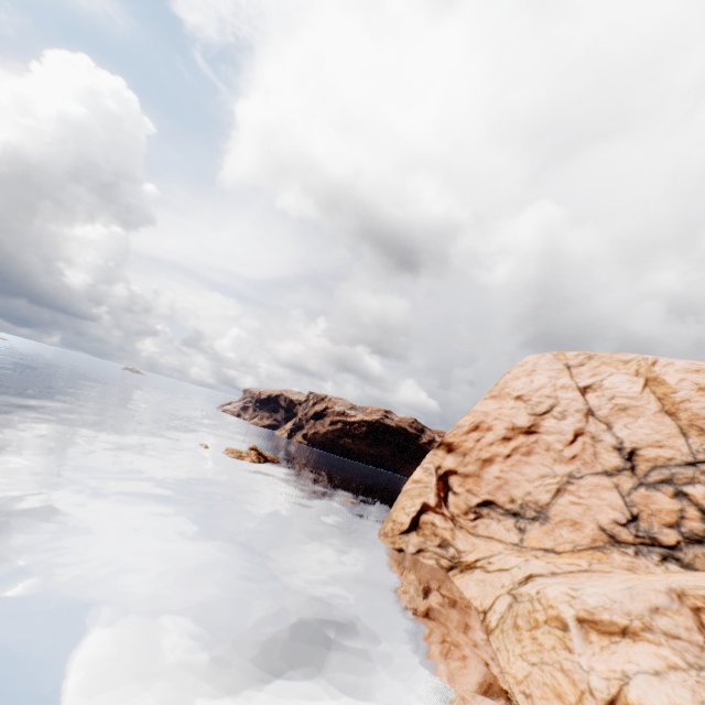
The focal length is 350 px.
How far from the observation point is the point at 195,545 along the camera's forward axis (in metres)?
22.6

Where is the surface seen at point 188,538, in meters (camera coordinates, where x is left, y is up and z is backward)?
(10.87, -12.33, -23.42)

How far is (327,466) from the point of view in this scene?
236ft

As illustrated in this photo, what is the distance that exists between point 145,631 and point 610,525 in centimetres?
3676

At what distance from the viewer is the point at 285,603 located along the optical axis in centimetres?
1903

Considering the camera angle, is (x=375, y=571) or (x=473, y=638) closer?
(x=473, y=638)

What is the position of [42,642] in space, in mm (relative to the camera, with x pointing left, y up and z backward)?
(10914, -10216, -12406)

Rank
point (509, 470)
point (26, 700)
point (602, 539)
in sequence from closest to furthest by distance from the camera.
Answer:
1. point (26, 700)
2. point (602, 539)
3. point (509, 470)

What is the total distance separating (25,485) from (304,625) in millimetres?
21800

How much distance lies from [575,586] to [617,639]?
3.43m

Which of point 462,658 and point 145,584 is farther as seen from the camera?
point 462,658

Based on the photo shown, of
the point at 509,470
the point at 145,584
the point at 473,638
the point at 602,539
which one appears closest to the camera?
the point at 145,584

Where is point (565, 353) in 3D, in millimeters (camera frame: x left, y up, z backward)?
(-30121, -78, -49812)

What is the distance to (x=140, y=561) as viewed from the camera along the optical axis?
19.1 meters

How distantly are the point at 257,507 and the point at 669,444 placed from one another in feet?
132

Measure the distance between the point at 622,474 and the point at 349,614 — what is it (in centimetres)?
3133

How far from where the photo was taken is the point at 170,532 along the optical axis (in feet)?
77.1

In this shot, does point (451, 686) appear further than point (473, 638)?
No

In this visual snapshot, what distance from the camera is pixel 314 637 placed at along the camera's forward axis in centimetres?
1684

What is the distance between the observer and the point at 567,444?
39.9m

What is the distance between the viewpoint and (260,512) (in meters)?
32.4

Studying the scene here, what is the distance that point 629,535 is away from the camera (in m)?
31.1

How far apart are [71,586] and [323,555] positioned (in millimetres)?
15973
